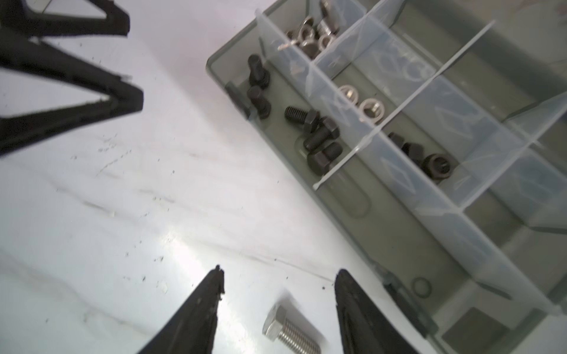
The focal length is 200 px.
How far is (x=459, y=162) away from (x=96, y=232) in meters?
0.38

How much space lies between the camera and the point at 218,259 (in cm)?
19.8

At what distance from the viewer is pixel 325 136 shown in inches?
7.50

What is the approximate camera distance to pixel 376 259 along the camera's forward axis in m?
0.18

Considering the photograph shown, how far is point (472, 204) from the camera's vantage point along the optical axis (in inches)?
7.13

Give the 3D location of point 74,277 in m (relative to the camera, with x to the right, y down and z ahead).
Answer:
(-0.214, 0.111, 0.211)

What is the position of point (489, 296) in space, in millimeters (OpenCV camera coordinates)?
(164, 94, 153)

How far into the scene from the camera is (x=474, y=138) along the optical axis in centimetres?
15.8

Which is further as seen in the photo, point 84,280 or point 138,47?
point 138,47

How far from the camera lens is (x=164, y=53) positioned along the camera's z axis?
0.831ft

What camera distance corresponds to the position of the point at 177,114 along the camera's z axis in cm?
23.5

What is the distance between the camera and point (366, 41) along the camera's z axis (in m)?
0.18

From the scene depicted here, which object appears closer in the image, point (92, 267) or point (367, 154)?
point (367, 154)

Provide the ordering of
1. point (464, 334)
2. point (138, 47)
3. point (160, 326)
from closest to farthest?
1. point (464, 334)
2. point (160, 326)
3. point (138, 47)

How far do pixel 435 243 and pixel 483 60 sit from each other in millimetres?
161

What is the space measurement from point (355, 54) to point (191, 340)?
24.1 centimetres

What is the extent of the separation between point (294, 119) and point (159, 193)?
16.5 centimetres
